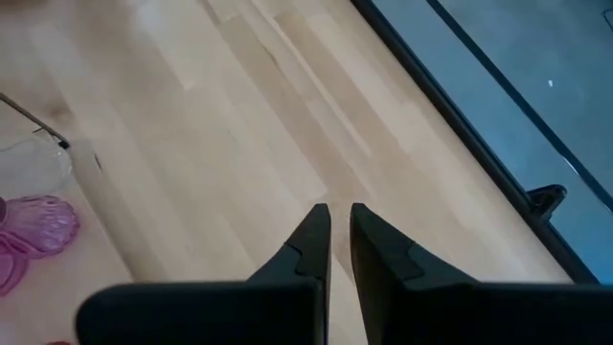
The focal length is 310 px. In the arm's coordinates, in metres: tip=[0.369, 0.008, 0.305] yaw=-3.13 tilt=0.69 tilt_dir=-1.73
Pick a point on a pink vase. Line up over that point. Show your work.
Pink vase: pixel (34, 225)
Spot straight below the gripper: (279, 260)
Offset right in the image: about -0.218 m
Offset up in the image: about 0.021 m
Image right, in the arm's axes = (cos(yaw), sin(yaw)) = (cos(-3.13), sin(-3.13)) = (-1.000, -0.012)
Image up, in the arm's axes = (-sin(yaw), cos(yaw)) = (0.012, -1.000)
Move = offset right * image right + offset up * image up = -0.218 * (-1.000, -0.012) + 0.021 * (0.012, -1.000) = (0.218, -0.018) m
New position = tip + move = (0.369, 0.008) + (0.218, -0.018) = (0.587, -0.010) m
Distance to move = sqrt(0.218^2 + (-0.018)^2) = 0.219 m
Already lined up (within 0.02 m)? 0.219 >= 0.02, so no
